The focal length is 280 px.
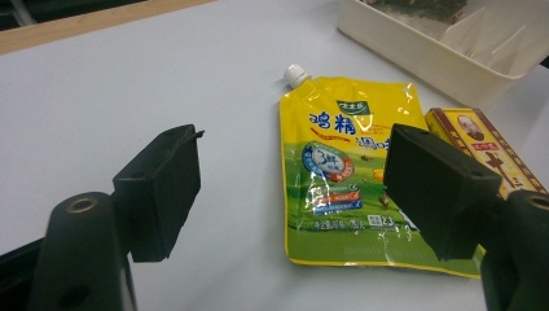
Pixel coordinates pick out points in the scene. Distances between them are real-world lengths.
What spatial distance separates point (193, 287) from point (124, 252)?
0.12 meters

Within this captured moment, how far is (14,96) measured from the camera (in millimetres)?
231

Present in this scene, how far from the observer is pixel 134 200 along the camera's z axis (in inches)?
2.85

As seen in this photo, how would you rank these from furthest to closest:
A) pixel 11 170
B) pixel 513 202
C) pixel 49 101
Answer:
pixel 49 101 > pixel 11 170 > pixel 513 202

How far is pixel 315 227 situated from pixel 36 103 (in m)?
0.25

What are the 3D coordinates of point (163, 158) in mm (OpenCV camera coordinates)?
(-32, 1, 80)

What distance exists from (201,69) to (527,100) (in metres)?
0.41

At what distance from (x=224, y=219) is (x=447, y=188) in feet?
0.48

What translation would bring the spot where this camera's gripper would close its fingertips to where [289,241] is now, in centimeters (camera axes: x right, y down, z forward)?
(0.5, 5.8, 6.6)

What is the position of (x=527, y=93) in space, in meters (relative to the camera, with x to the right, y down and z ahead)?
(0.335, -0.082, 0.369)

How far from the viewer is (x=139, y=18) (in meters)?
0.34

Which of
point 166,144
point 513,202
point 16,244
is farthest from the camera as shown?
point 16,244

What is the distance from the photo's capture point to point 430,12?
14.50 inches

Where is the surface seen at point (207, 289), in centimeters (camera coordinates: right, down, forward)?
(-4.0, 8.0, 16.7)

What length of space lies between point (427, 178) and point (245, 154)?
164 mm

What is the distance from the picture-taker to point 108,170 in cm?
20.4

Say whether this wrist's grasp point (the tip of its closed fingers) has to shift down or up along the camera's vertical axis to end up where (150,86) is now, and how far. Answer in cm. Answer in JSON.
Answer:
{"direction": "up", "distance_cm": 6.1}

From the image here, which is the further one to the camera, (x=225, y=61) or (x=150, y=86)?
(x=225, y=61)

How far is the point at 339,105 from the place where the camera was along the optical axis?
0.28 meters

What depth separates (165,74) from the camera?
0.910 ft

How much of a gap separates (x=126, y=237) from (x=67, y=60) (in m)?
0.28

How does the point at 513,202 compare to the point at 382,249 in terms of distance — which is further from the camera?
the point at 382,249

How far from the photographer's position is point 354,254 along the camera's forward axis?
0.566 ft

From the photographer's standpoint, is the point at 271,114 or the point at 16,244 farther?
the point at 271,114

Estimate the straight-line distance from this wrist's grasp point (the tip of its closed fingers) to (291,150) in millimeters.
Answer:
116

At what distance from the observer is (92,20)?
12.93 inches

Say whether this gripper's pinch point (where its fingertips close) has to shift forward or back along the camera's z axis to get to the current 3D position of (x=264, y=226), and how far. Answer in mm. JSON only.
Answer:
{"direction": "forward", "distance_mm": 90}
